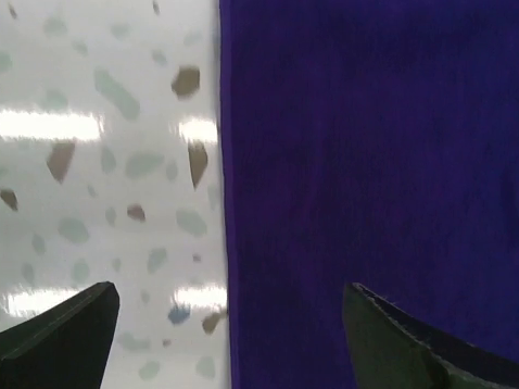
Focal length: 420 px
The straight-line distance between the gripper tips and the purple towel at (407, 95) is 0.186 meters.
